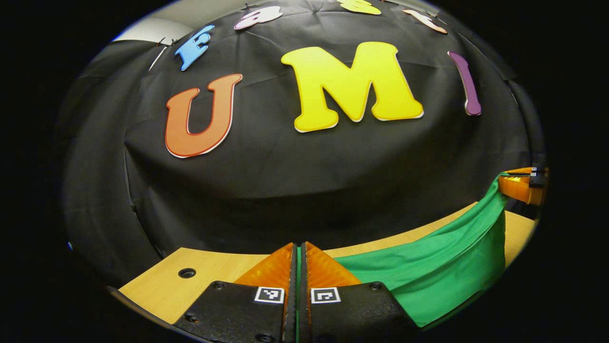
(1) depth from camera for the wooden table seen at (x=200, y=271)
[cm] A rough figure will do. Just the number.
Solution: 25
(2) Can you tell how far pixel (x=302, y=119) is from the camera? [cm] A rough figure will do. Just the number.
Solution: 32
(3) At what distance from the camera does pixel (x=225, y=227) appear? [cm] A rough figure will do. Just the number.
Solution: 37
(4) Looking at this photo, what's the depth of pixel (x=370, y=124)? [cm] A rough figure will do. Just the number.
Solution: 30
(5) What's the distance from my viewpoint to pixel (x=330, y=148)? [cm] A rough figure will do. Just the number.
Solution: 33
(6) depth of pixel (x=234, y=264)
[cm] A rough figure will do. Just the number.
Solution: 30
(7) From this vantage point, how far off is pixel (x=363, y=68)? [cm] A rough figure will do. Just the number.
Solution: 28
